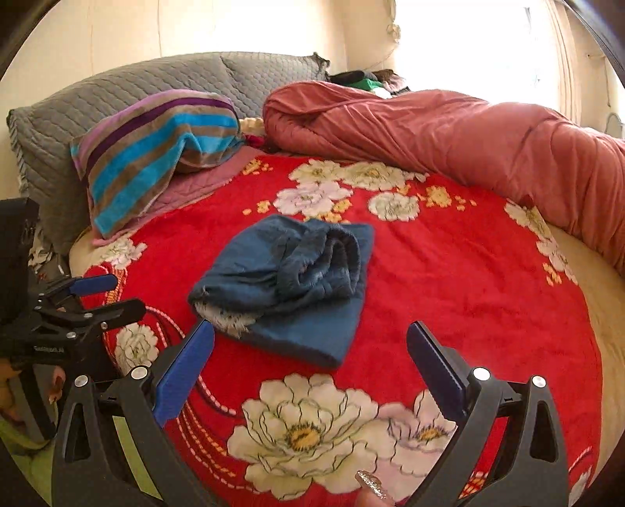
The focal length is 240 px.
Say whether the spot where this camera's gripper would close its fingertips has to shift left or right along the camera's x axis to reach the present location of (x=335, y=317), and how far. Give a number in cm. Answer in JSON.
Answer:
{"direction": "right", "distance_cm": 2.5}

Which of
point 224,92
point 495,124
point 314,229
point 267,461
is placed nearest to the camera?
point 267,461

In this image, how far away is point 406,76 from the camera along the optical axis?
1.870m

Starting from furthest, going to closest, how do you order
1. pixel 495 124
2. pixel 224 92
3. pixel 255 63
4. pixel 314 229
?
1. pixel 255 63
2. pixel 224 92
3. pixel 495 124
4. pixel 314 229

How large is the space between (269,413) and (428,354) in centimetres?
15.0

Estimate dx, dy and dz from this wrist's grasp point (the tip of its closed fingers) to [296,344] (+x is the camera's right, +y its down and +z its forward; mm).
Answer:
(-13, 42, 78)

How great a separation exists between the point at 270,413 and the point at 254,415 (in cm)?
1.5

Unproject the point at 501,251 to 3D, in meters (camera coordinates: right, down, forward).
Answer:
(0.317, -0.010, 0.304)

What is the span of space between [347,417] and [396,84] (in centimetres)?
243.4

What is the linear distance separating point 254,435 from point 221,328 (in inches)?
4.58

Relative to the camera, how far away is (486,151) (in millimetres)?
425

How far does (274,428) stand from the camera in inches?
6.26

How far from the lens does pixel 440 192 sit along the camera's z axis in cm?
46.8

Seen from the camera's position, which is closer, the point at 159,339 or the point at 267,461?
the point at 267,461

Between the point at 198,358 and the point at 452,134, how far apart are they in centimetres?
66.5

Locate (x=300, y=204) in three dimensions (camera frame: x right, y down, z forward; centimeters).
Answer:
(-1.9, -10.9, 48.3)

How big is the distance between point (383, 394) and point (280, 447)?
0.098 m

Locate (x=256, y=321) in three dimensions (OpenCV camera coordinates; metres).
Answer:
(-0.053, 0.065, 0.231)

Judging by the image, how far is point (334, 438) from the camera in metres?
0.148

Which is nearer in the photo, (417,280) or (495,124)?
(417,280)

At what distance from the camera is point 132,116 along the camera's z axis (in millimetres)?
467

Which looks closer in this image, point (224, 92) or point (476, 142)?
point (476, 142)

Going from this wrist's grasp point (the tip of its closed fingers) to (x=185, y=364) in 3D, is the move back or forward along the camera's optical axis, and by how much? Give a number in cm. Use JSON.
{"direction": "back", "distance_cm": 4.8}

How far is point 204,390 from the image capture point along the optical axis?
19.1 centimetres

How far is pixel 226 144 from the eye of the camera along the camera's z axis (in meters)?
0.700

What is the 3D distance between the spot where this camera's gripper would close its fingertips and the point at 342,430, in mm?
107

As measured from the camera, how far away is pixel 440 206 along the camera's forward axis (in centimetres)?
43.0
